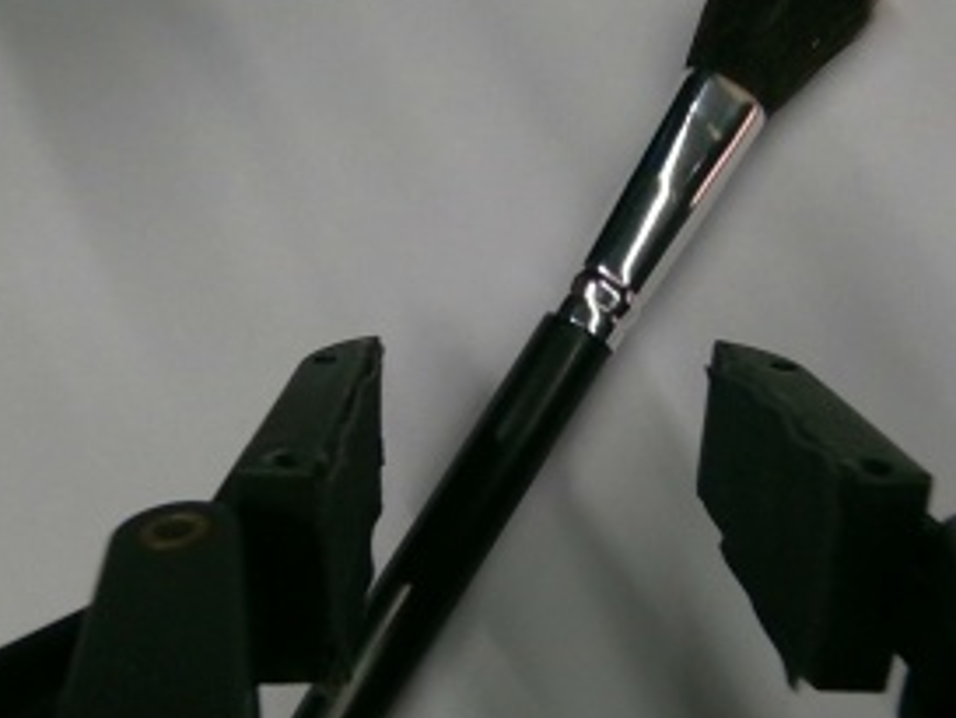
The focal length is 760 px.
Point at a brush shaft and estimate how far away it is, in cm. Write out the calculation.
Location: (446, 544)
Edges: (415, 528), (477, 567)
Size in pixels = sqrt((477 - 415)**2 + (567 - 528)**2) = 73 px
Actual size ~ 1.1 cm
Depth = focal length * actual size / size in pixels = 760 * 1.1 / 73 = 11.5 cm
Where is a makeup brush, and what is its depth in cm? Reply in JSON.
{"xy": [786, 15], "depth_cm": 11.9}
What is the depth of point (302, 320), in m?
0.128
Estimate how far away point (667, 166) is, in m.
0.117
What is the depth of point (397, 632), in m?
0.093
